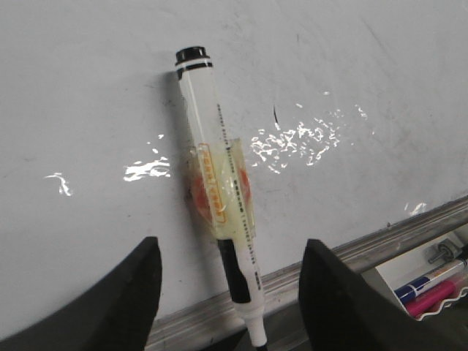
1. Q: in the gripper frame, how should the end effector translate to align with the whiteboard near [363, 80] (centimeters)? No need to be exact. Count right and down as positive.
+8, -4
2. From the fingertips, how far forward (along the gripper axis) is the white marker pen near [223, 179] (centimeters)? No need to be exact.
4
3. the depth at the whiteboard (centimeters)? No need to be exact.
21
